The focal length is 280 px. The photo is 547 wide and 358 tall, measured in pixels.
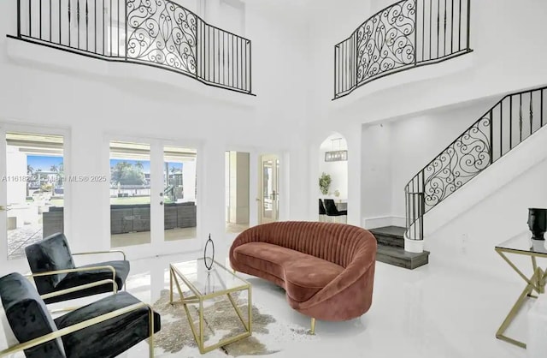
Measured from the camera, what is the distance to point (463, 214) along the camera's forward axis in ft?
15.4

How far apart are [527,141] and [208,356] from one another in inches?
190

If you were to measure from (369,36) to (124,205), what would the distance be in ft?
18.6

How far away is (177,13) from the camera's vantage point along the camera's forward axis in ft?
18.3

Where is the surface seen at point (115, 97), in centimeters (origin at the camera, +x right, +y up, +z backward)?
(-261, 135, -470)

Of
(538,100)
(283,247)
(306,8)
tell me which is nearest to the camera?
(283,247)

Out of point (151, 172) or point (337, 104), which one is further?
point (337, 104)

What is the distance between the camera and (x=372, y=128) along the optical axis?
6438mm

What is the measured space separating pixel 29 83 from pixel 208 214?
3.44m

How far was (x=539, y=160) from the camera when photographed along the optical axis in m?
3.85

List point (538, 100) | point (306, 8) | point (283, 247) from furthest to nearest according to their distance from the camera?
point (306, 8), point (538, 100), point (283, 247)

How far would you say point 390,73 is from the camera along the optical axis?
4922mm

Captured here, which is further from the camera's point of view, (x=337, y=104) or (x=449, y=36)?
(x=337, y=104)

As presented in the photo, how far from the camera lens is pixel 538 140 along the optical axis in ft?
12.7

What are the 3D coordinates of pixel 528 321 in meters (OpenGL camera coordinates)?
(1.86, -1.04, -2.07)

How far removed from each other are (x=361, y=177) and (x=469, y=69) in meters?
2.62

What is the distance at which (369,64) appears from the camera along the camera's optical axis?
5.68m

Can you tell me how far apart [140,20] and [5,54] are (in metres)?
2.32

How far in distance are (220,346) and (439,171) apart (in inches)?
200

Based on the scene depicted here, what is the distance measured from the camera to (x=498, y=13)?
4.15 metres

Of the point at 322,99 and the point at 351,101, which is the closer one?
the point at 351,101

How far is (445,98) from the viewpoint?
15.3 ft

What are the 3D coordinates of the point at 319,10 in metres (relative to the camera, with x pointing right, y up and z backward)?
(1.12, 4.10, -6.93)
